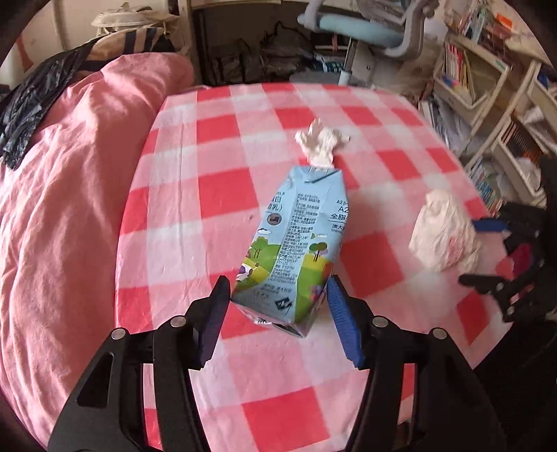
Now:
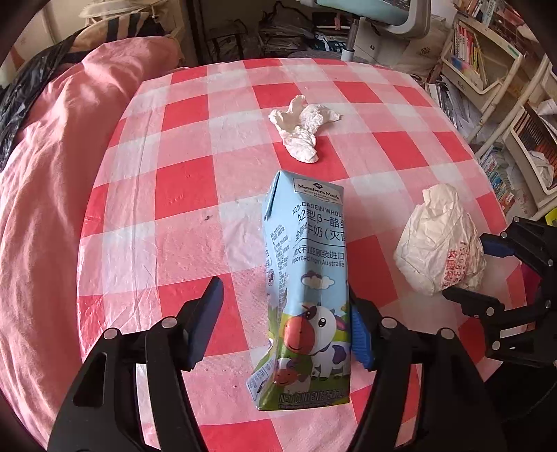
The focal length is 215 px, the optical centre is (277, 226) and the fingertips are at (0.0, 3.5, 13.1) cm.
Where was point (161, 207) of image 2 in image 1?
[206, 209]
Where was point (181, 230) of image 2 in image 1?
[227, 228]
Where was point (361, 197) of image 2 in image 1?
[371, 203]
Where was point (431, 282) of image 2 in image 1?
[438, 261]
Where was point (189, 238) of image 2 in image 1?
[236, 234]
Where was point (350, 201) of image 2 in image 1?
[363, 207]
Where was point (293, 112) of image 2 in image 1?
[313, 133]
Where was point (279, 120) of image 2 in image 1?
[303, 140]
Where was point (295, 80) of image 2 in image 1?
[309, 105]
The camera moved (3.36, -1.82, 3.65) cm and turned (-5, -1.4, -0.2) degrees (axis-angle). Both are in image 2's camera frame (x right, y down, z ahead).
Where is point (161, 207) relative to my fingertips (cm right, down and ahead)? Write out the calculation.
Match in image 1: (206, 209)
Lens distortion: too large to triangulate
Estimated depth: about 15.7 cm
Right of the camera: about -9.4 cm
Down from the camera: about -1.5 cm
From the fingertips = (right, down, depth) - fingertips = (-9.4, -1.5, 15.7) - (0.0, 3.5, 13.1) = (-9.4, -5.0, 2.6) cm
Would the fingertips close on that exact spot? no
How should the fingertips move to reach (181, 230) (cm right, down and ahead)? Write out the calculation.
Match in image 1: (227, 228)
Lens distortion: too large to triangulate
Estimated depth: about 15.1 cm
Right of the camera: about -7.2 cm
Down from the camera: about 0.3 cm
From the fingertips = (right, down, depth) - fingertips = (-7.2, 0.3, 15.1) - (0.0, 3.5, 13.1) = (-7.2, -3.2, 2.0) cm
Would the fingertips close on that exact spot? no
